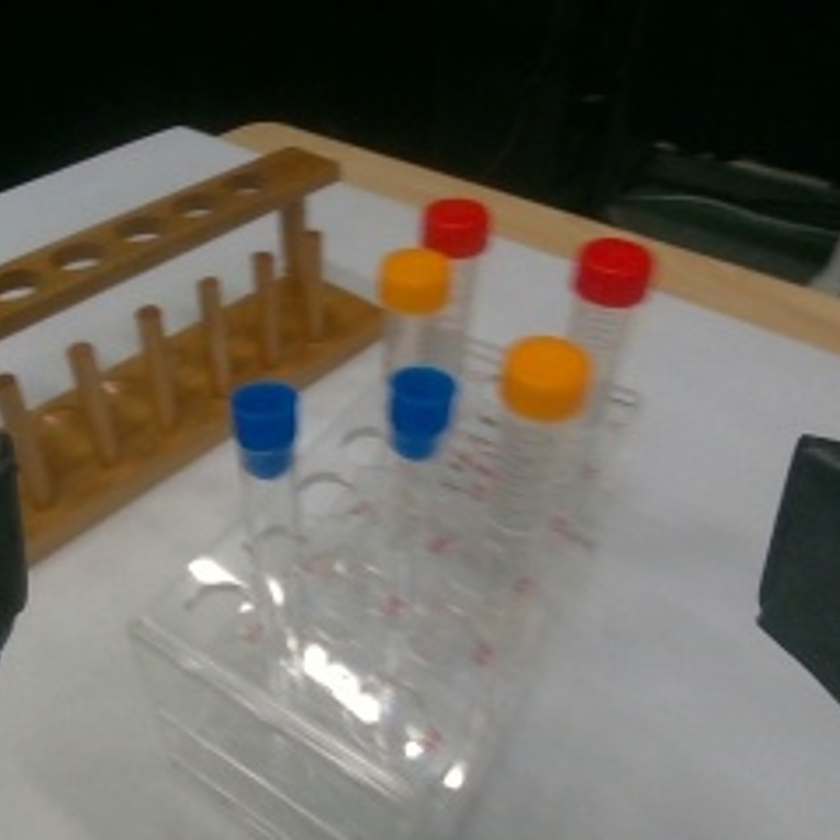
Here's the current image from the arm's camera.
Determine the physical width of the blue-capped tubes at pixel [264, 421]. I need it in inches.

~0.6 in

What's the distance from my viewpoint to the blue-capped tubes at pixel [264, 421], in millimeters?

~176 mm

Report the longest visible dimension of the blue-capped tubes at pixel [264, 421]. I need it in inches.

~2.4 in

